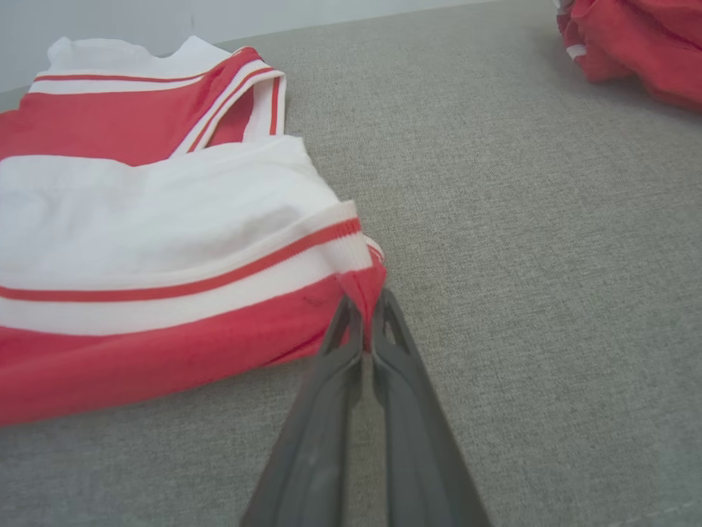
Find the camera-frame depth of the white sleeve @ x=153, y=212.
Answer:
Roughly 15.8 centimetres.
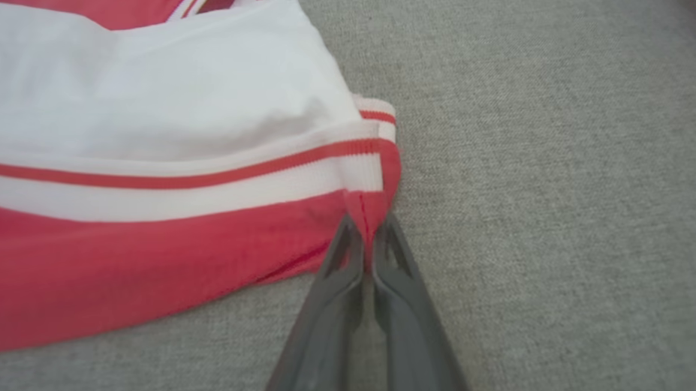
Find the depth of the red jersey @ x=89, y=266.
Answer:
Roughly 10.5 centimetres.
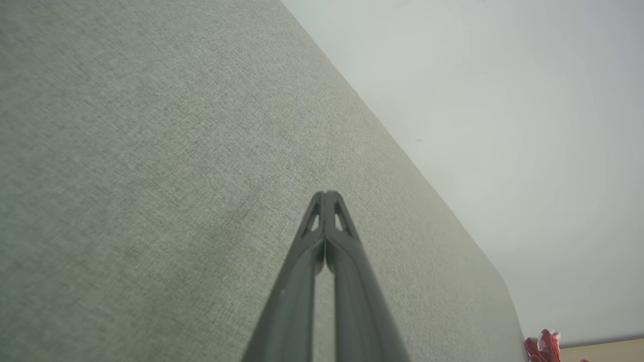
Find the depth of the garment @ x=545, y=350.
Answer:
Roughly 45.0 centimetres.
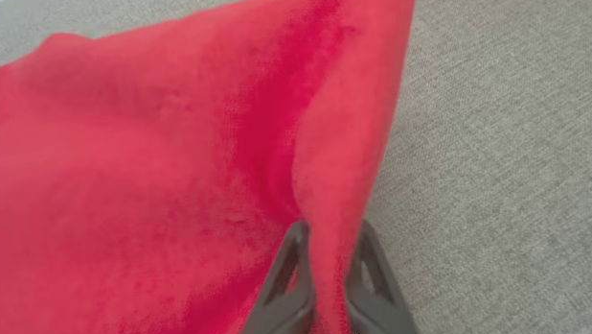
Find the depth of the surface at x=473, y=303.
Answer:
Roughly 12.7 centimetres.
